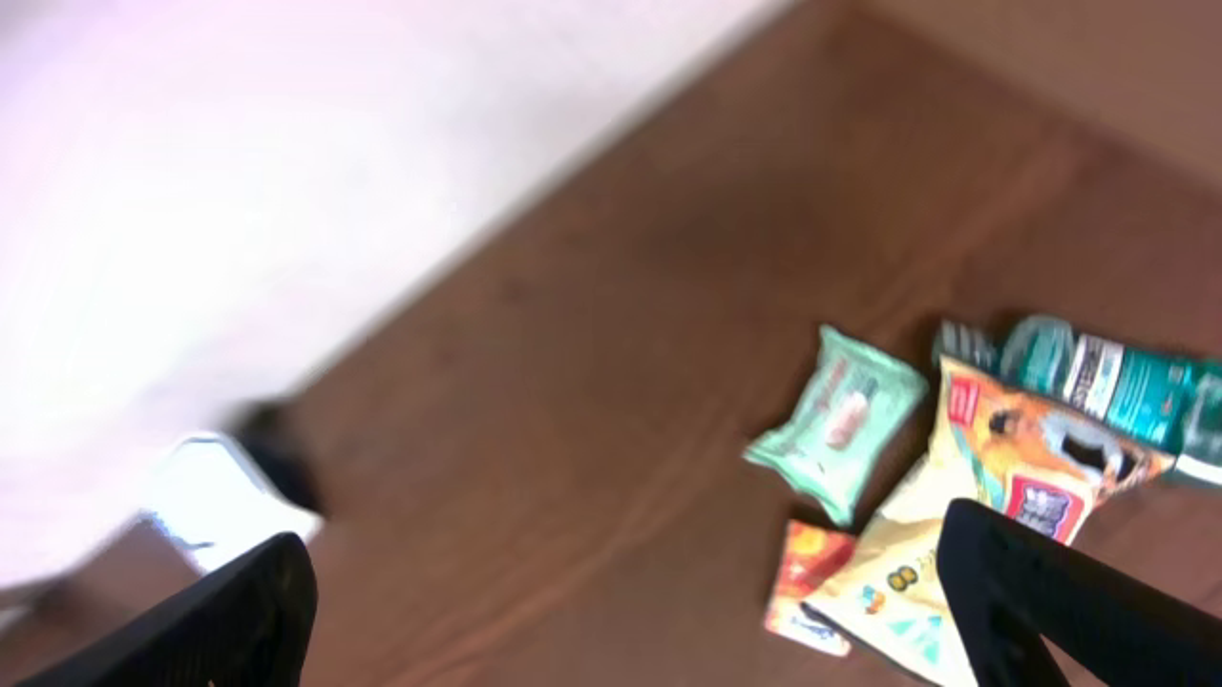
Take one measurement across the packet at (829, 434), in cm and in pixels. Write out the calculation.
Real span ≈ 12.1 cm
Opposite edges: (796, 490), (880, 351)
Span in the image = sqrt((880 - 796)^2 + (490 - 351)^2) = 162 px
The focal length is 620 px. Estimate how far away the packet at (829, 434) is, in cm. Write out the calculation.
Depth = focal length * real span / span in the image = 620 * 12.1 / 162 = 46.3 cm
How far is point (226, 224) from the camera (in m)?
0.50
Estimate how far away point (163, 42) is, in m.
0.39
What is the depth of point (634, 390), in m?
0.55
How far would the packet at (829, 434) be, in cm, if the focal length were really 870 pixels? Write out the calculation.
Depth = focal length * real span / span in the image = 870 * 12.1 / 162 = 65.0 cm
